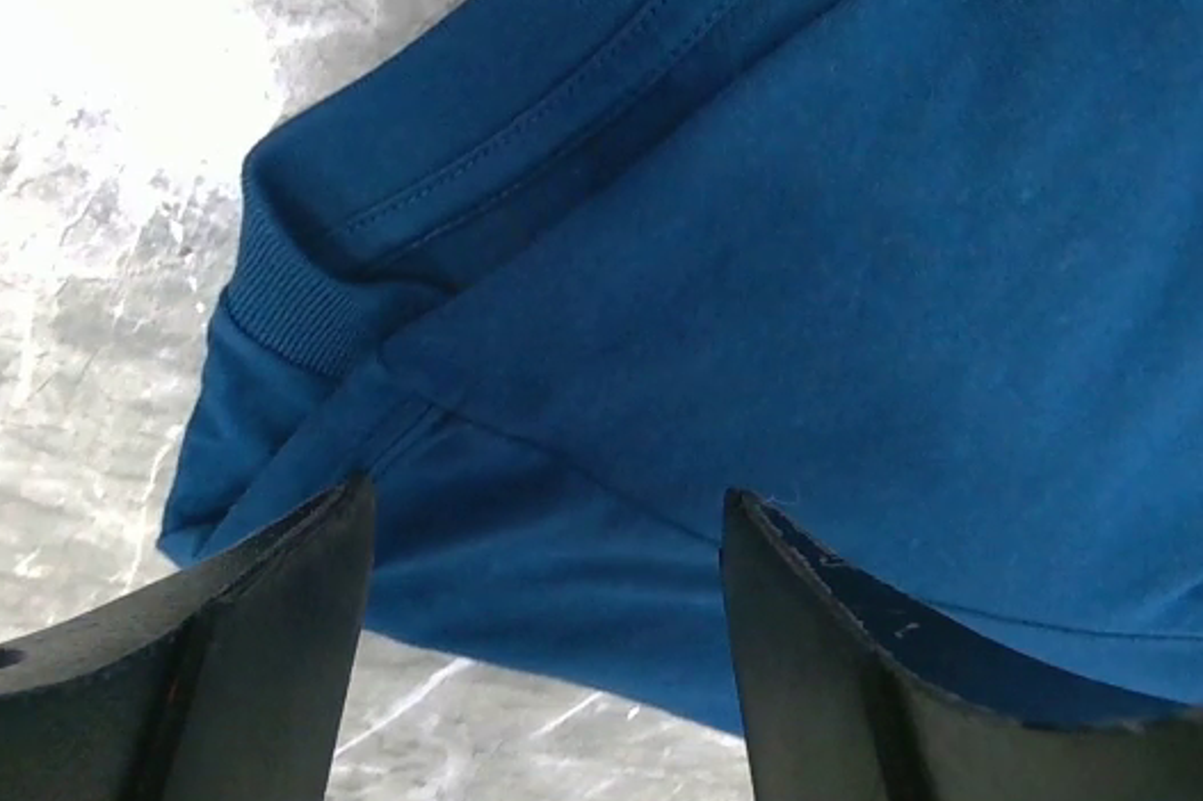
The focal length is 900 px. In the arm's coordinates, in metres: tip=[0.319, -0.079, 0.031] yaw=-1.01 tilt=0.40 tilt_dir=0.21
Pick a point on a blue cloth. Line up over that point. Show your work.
Blue cloth: at (861, 185)
Where the gripper would land: (535, 445)
Gap right in the image: about 0.055 m
Gap up in the image: about 0.048 m
Image right, in the arm's axes = (cos(yaw), sin(yaw)) = (cos(-1.01), sin(-1.01)) = (0.532, -0.847)
Image up, in the arm's axes = (-sin(yaw), cos(yaw)) = (0.847, 0.532)
Move = gap right * image right + gap up * image up = 0.055 * (0.532, -0.847) + 0.048 * (0.847, 0.532) = (0.070, -0.021) m
Goal = tip + move = (0.319, -0.079) + (0.070, -0.021) = (0.389, -0.100) m
Distance to move = sqrt(0.070^2 + (-0.021)^2) = 0.073 m
Lined up before the move (within 0.02 m)? 0.073 >= 0.02, so no
